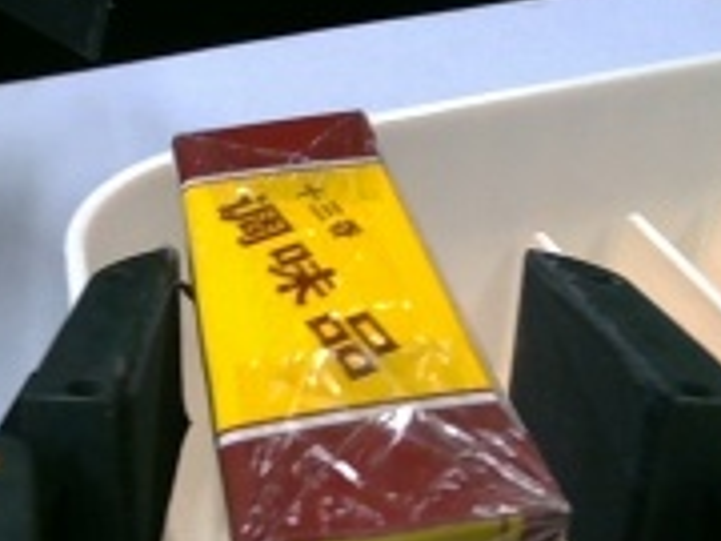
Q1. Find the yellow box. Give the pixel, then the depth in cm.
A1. <358, 414>, 7.7 cm

